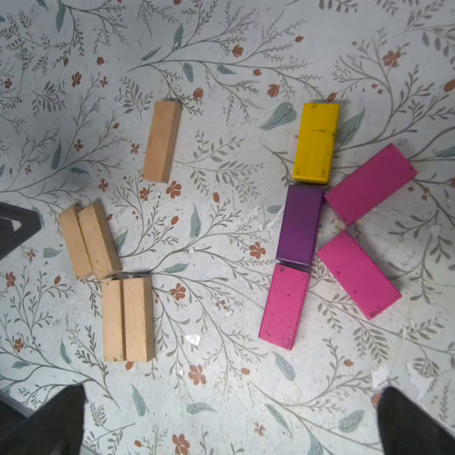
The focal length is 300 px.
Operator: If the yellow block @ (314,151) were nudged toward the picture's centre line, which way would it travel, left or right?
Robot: Left
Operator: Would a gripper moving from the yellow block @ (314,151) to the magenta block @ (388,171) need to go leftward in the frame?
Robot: No
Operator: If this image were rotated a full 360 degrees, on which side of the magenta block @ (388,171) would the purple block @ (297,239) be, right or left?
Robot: Left
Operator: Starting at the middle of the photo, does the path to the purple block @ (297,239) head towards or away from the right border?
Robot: Towards
